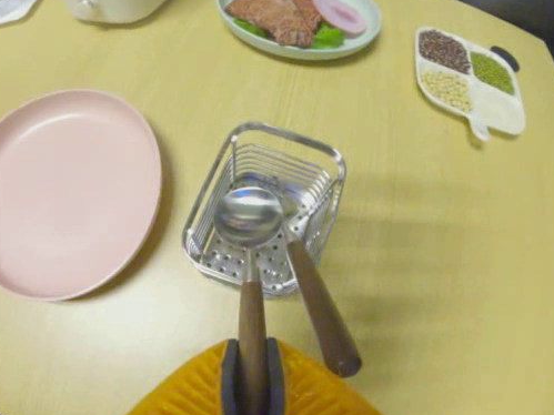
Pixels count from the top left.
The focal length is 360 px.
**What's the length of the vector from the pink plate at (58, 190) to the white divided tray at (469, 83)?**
49.1 centimetres

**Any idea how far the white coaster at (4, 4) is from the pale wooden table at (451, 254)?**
73.6 centimetres

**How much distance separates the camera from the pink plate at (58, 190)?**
29.7 centimetres

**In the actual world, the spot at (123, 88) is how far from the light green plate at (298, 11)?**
22.2 centimetres

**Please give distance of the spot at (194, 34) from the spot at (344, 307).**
38.8 centimetres

